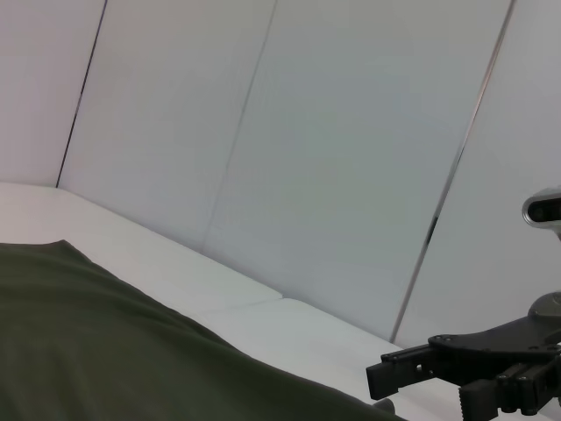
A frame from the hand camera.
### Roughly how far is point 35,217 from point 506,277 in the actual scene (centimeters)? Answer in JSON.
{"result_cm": 72.2}

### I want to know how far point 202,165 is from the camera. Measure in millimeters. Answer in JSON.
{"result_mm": 1005}

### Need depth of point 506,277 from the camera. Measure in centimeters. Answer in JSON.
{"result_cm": 76.0}

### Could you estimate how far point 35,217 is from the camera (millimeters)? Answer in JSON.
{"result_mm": 863}

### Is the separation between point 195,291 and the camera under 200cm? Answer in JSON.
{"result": true}

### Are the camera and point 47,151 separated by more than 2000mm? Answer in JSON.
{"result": false}

